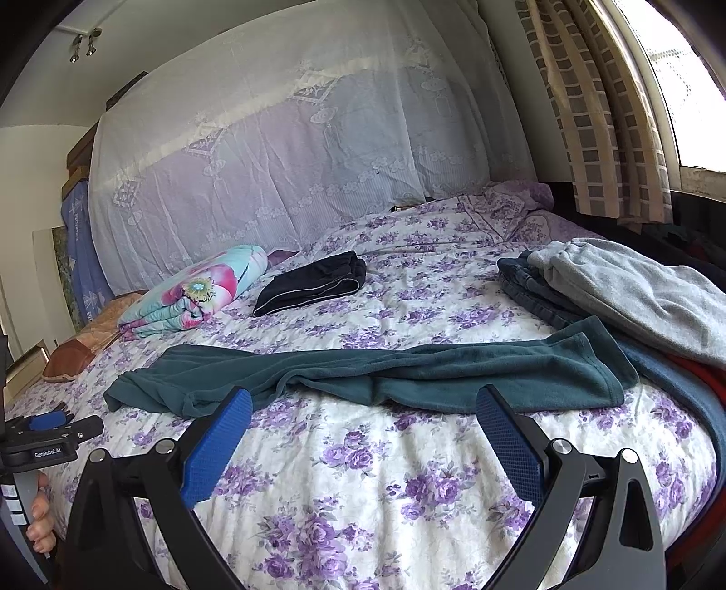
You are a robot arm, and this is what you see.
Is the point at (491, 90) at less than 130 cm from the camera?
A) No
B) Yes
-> B
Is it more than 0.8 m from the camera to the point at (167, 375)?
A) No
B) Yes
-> A
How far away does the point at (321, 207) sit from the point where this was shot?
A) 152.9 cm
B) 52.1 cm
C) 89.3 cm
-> C
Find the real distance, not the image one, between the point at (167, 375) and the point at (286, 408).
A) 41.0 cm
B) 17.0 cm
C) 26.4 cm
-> C
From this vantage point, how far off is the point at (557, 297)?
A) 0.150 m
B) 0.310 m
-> B
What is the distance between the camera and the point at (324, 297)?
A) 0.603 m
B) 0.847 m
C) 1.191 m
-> A
